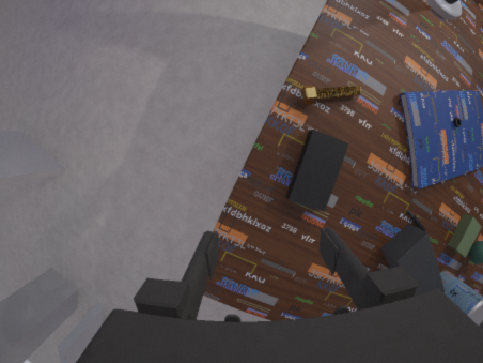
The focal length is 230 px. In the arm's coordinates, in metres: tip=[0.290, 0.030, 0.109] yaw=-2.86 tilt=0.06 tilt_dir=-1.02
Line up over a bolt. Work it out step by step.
Bolt: pixel (313, 93)
Going straight down, the gripper lands at: (263, 201)
Offset right in the image ≈ 0.054 m
Offset up in the image ≈ 0.118 m
Image right, in the arm's axes = (cos(yaw), sin(yaw)) = (cos(-2.86), sin(-2.86)) = (-0.961, -0.278)
Image up, in the arm's axes = (-sin(yaw), cos(yaw)) = (0.278, -0.961)
Move = offset right * image right + offset up * image up = 0.054 * (-0.961, -0.278) + 0.118 * (0.278, -0.961) = (-0.019, -0.128) m
Target = tip + move = (0.290, 0.030) + (-0.019, -0.128) = (0.271, -0.098) m
Length of the move = sqrt((-0.019)^2 + (-0.128)^2) = 0.129 m
Already lined up (within 0.02 m)? 0.129 >= 0.02, so no
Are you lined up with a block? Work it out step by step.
Block: pixel (316, 170)
Going straight down, the gripper lands at: (263, 201)
Offset right in the image ≈ 0.055 m
Offset up in the image ≈ 0.036 m
Image right, in the arm's axes = (cos(yaw), sin(yaw)) = (cos(-2.86), sin(-2.86)) = (-0.961, -0.278)
Image up, in the arm's axes = (-sin(yaw), cos(yaw)) = (0.278, -0.961)
Move = offset right * image right + offset up * image up = 0.055 * (-0.961, -0.278) + 0.036 * (0.278, -0.961) = (-0.043, -0.050) m
Target = tip + move = (0.290, 0.030) + (-0.043, -0.050) = (0.247, -0.020) m
Length of the move = sqrt((-0.043)^2 + (-0.050)^2) = 0.066 m
Lined up (within 0.02 m)? 0.066 >= 0.02, so no
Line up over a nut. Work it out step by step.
Nut: pixel (456, 122)
Going straight down, the gripper lands at: (263, 201)
Offset right in the image ≈ 0.273 m
Offset up in the image ≈ 0.103 m
Image right, in the arm's axes = (cos(yaw), sin(yaw)) = (cos(-2.86), sin(-2.86)) = (-0.961, -0.278)
Image up, in the arm's axes = (-sin(yaw), cos(yaw)) = (0.278, -0.961)
Move = offset right * image right + offset up * image up = 0.273 * (-0.961, -0.278) + 0.103 * (0.278, -0.961) = (-0.234, -0.175) m
Target = tip + move = (0.290, 0.030) + (-0.234, -0.175) = (0.056, -0.145) m
Length of the move = sqrt((-0.234)^2 + (-0.175)^2) = 0.292 m
Already lined up (within 0.02 m)? 0.292 >= 0.02, so no
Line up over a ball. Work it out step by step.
Ball: pixel (479, 253)
Going straight down, the gripper lands at: (263, 201)
Offset right in the image ≈ 0.371 m
Offset up in the image ≈ -0.104 m
Image right, in the arm's axes = (cos(yaw), sin(yaw)) = (cos(-2.86), sin(-2.86)) = (-0.961, -0.278)
Image up, in the arm's axes = (-sin(yaw), cos(yaw)) = (0.278, -0.961)
Move = offset right * image right + offset up * image up = 0.371 * (-0.961, -0.278) + (-0.104) * (0.278, -0.961) = (-0.385, -0.003) m
Target = tip + move = (0.290, 0.030) + (-0.385, -0.003) = (-0.095, 0.027) m
Length of the move = sqrt((-0.385)^2 + (-0.003)^2) = 0.385 m
Already lined up (within 0.02 m)? 0.385 >= 0.02, so no
